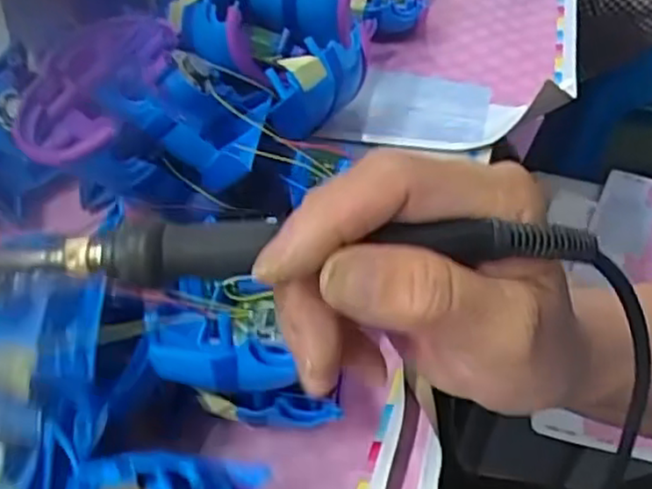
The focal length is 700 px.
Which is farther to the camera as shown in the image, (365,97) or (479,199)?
(365,97)

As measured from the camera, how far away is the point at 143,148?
33.1 cm

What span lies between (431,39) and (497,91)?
3.01 inches

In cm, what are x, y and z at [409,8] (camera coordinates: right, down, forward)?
(5.9, -16.7, 50.1)

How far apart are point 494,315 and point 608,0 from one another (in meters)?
0.930

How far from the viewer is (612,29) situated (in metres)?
1.015

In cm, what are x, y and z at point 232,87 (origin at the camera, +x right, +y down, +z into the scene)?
(-5.2, -8.7, 38.5)

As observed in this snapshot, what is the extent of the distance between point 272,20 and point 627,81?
0.825 m

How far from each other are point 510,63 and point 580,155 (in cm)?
75.5

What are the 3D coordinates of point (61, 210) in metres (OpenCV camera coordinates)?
(-0.157, -0.020, 0.408)

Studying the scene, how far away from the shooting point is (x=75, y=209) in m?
0.407

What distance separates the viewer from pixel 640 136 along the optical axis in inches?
60.97

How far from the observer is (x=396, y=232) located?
0.674ft

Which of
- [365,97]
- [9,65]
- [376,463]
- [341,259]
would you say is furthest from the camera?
[365,97]

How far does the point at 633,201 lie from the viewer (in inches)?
42.97

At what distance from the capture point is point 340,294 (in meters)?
0.194

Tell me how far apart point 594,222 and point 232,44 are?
83.0 centimetres

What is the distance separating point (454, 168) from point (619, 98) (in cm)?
102.4

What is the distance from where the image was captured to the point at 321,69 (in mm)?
380

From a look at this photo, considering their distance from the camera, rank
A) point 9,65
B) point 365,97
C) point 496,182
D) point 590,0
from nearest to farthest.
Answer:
point 496,182 → point 9,65 → point 365,97 → point 590,0

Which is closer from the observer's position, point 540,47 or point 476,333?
point 476,333

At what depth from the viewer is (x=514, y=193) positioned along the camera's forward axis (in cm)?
21.6
